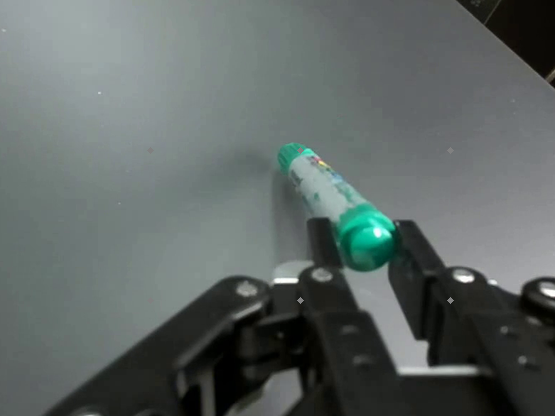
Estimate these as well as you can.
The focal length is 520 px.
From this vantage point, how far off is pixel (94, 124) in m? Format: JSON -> {"value_m": 0.277}
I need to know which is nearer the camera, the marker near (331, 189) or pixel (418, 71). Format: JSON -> {"value": "marker near (331, 189)"}
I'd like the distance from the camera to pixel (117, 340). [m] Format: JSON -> {"value_m": 0.234}
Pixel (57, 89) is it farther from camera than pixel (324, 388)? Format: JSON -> {"value": true}
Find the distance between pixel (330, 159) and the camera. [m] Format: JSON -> {"value_m": 0.286}
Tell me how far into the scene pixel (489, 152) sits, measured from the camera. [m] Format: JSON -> {"value_m": 0.300}
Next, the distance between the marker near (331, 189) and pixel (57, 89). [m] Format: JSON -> {"value_m": 0.180}
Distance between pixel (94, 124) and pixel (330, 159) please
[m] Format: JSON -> {"value_m": 0.129}
